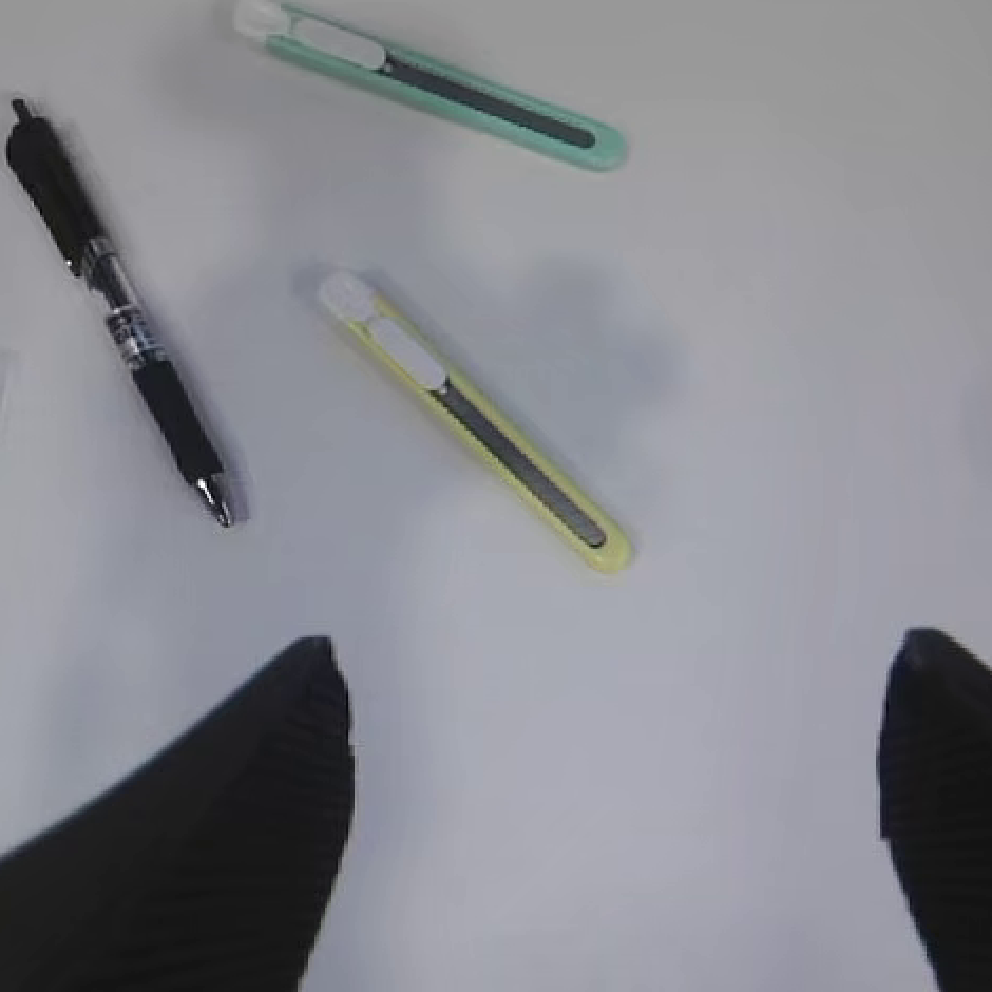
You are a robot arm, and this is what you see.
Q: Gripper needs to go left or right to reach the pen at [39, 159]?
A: I'd say left.
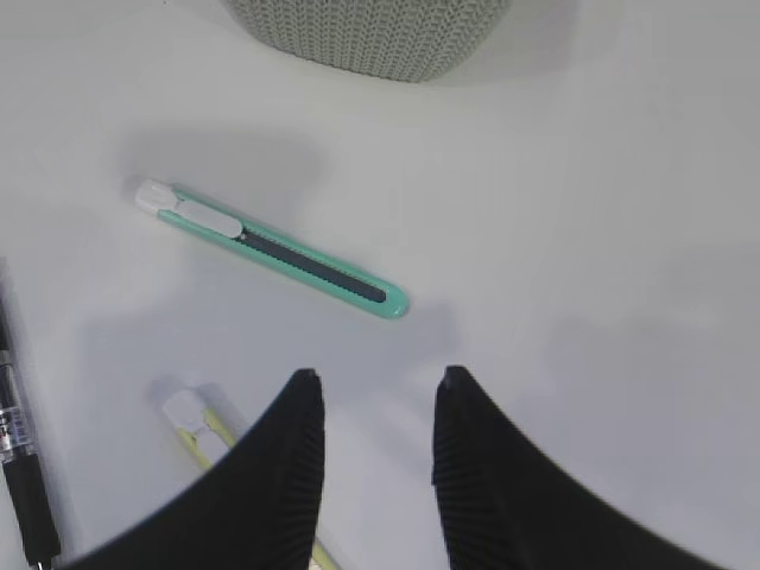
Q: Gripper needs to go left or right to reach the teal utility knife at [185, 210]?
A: I'd say left.
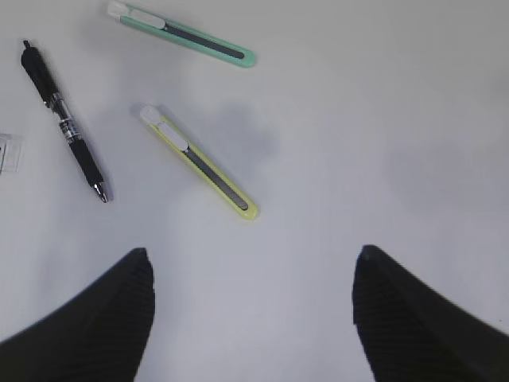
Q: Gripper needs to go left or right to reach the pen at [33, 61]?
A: I'd say left.
